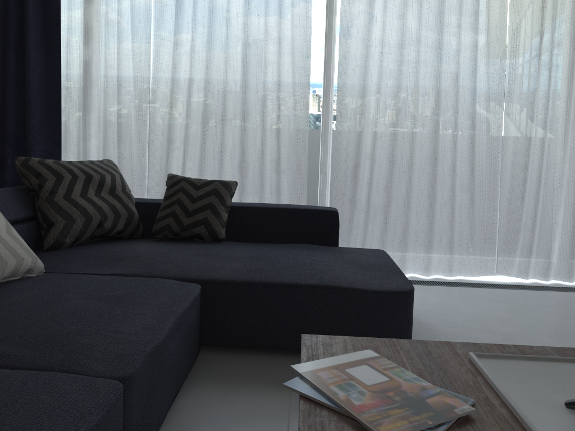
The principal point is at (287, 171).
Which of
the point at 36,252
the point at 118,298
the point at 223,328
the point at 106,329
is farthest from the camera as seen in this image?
the point at 36,252

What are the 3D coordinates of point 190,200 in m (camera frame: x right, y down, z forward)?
(-0.52, 0.16, 2.68)

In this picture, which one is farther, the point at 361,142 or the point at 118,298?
the point at 361,142

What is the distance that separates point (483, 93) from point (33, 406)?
3124 millimetres

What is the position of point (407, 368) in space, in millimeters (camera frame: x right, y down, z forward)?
(267, 440, 1106)

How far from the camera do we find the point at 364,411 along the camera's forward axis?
887 millimetres

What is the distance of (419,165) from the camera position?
338cm

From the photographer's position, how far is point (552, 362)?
1158mm

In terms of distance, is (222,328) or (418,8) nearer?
(222,328)

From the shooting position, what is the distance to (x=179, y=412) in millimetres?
1525

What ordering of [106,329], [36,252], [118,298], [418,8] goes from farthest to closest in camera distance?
[418,8], [36,252], [118,298], [106,329]

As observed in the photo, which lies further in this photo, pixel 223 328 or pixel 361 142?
pixel 361 142

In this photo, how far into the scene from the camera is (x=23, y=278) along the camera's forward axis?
71.0 inches

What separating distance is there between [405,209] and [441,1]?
1.39 m

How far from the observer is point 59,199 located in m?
2.38

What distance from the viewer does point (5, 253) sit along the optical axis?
1.67 m

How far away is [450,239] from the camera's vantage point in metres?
3.34

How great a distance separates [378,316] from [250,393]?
1.91 ft

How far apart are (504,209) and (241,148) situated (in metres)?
1.82

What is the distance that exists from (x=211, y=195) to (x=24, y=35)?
6.08 ft

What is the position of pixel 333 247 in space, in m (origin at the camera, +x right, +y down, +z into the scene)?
(0.24, 0.40, 2.62)

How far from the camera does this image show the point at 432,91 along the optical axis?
3309 mm

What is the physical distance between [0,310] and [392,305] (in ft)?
4.42
